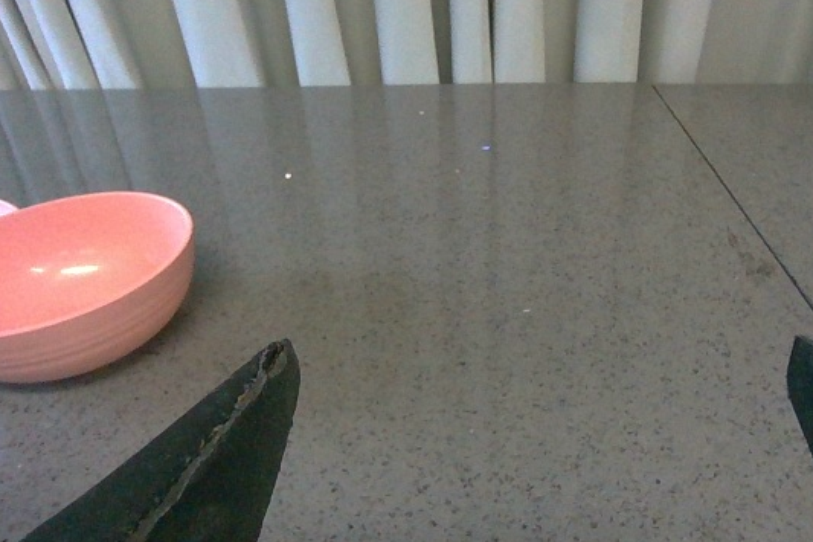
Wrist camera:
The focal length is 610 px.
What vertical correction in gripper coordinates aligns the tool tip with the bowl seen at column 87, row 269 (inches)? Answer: down by 5.9 in
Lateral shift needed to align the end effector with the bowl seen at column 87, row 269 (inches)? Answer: left by 10.1 in
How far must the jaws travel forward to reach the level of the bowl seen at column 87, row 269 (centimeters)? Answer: 23.8 cm
